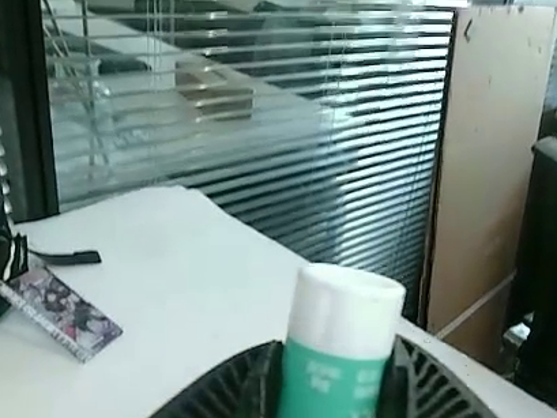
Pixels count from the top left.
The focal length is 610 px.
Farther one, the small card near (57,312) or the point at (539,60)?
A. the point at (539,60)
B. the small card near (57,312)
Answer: A
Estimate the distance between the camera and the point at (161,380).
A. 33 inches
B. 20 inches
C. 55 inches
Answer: B
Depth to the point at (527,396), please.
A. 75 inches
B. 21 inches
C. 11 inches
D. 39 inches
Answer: B
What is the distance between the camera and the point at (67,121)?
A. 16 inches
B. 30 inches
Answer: B
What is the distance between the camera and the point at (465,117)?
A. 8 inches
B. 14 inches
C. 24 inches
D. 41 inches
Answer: D
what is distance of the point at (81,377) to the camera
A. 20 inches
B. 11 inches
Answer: A
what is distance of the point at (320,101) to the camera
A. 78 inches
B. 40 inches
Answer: B
